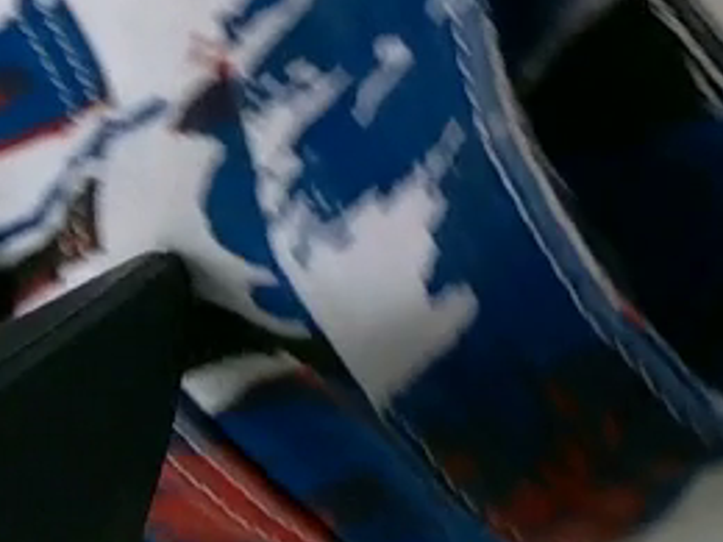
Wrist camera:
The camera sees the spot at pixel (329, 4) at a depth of 5.2 inches.
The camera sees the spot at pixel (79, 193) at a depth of 6.7 inches.
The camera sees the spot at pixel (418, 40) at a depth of 5.0 inches.
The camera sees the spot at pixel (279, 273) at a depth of 5.8 inches.
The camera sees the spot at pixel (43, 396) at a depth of 4.4 inches.
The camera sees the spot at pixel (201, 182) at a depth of 6.0 inches.
